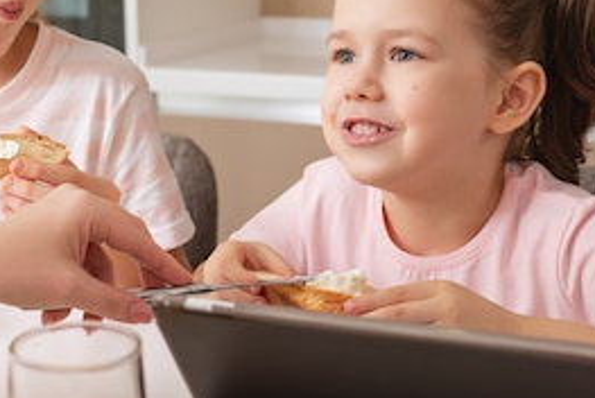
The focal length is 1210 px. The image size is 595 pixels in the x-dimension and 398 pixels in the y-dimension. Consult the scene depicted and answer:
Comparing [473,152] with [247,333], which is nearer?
[247,333]

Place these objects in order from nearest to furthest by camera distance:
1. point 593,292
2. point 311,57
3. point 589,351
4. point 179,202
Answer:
point 589,351 < point 593,292 < point 179,202 < point 311,57

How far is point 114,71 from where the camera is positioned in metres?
1.91

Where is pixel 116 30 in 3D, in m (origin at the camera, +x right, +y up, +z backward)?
(-0.43, 0.40, -2.83)

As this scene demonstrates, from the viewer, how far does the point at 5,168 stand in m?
1.61

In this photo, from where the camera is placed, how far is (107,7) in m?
2.82

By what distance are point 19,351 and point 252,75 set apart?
195 cm

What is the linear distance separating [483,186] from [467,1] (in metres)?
0.23

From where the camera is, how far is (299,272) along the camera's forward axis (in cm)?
159

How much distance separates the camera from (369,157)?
142 centimetres

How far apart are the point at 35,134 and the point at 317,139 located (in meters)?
1.07

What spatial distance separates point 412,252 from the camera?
1.54m

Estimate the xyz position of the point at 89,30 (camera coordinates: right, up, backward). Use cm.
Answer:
(-50, 40, -286)

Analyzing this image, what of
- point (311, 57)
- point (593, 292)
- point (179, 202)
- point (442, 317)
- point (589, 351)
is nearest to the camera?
point (589, 351)

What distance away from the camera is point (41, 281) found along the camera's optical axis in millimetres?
1026

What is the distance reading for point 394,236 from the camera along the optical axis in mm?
1559

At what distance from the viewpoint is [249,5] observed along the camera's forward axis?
11.0 ft

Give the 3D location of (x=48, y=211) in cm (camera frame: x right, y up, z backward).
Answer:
(-22, -1, -106)

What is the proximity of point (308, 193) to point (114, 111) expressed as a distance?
0.41 m

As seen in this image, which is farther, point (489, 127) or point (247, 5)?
point (247, 5)

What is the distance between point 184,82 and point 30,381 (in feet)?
6.73

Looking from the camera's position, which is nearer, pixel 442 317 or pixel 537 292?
pixel 442 317

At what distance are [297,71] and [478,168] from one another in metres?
1.31
